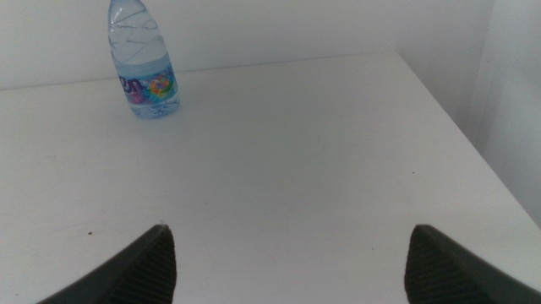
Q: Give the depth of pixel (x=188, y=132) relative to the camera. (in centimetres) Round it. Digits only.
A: 46
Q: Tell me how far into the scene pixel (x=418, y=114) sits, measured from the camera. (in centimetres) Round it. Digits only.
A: 45
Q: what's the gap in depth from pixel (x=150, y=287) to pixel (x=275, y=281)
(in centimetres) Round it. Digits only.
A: 18
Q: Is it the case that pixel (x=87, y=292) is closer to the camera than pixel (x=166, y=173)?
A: yes
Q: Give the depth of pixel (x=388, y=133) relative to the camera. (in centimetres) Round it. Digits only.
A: 42
